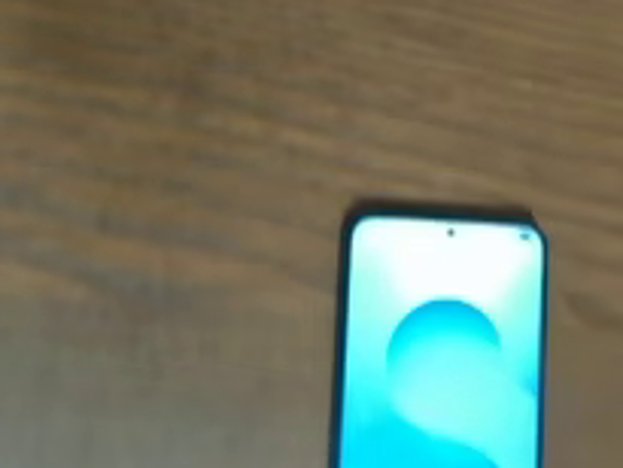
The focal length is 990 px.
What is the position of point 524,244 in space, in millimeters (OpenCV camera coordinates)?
(76, 3, 351)

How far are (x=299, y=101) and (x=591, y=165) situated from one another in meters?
0.115

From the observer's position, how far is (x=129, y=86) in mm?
326

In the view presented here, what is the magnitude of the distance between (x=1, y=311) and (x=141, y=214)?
5.1cm

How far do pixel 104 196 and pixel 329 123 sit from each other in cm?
7.9

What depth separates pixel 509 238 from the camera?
0.350 meters

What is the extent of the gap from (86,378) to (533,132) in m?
0.178

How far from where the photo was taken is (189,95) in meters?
0.331

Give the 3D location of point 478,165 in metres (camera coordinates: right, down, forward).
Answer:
(0.061, -0.025, 0.356)

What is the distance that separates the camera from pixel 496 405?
346mm

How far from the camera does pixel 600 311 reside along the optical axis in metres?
0.367

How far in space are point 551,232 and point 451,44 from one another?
0.079 meters

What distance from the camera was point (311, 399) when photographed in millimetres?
339

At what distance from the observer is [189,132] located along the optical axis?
330mm

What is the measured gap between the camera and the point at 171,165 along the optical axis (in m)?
0.329

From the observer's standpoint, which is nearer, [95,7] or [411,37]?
[95,7]

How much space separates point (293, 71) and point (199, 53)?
3.3 cm

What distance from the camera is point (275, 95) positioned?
1.109 feet

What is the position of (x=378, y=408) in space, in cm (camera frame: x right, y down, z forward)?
(2.3, 5.8, 33.7)
